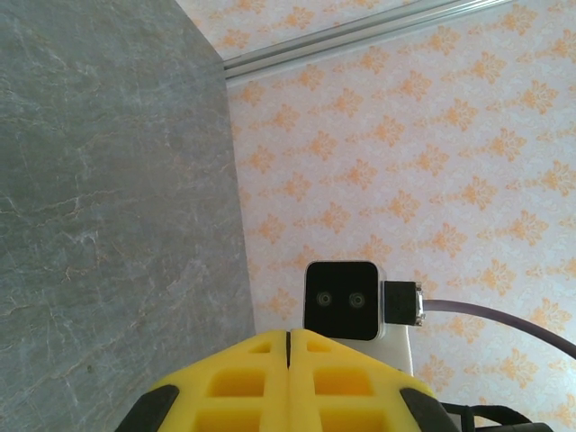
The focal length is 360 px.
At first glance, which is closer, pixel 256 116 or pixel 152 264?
pixel 152 264

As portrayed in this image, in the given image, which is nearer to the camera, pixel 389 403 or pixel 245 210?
pixel 389 403

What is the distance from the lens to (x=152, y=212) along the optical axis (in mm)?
381

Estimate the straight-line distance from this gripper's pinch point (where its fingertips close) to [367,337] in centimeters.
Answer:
9.7

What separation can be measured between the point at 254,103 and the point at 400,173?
1.053 feet

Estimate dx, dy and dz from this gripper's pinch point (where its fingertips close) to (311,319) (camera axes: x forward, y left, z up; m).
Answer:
(0.098, -0.014, -0.020)

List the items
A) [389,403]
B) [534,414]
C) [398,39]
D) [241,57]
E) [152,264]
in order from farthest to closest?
[241,57] > [398,39] > [534,414] > [152,264] > [389,403]

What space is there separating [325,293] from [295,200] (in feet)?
1.608

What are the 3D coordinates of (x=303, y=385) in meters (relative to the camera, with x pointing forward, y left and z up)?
(0.064, -0.004, -0.031)

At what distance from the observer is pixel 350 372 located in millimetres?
71

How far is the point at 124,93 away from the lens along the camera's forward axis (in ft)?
1.214

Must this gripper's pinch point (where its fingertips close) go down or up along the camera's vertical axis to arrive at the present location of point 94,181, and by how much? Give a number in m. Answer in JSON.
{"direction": "up", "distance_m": 0.066}

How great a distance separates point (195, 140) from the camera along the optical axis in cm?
51.0

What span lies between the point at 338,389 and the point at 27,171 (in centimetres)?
26.8

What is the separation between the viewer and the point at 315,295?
0.637 ft

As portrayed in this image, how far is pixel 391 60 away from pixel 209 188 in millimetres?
418

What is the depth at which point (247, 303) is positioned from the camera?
0.589m

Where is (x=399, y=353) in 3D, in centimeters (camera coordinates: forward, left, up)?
(17.5, -5.7, -6.8)

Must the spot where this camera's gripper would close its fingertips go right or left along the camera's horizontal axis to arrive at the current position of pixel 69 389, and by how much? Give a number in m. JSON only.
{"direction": "left", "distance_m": 0.154}

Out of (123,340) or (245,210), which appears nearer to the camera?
(123,340)

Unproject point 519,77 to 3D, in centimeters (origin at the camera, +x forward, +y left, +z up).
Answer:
(59.4, -40.0, 23.6)

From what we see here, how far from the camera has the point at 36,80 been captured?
268mm

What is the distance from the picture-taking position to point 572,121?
567 mm

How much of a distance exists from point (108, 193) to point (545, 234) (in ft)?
2.066

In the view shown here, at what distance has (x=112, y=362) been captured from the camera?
29.1cm

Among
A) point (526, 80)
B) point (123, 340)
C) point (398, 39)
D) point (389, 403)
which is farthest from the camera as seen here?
point (398, 39)

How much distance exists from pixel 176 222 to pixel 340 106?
406 millimetres
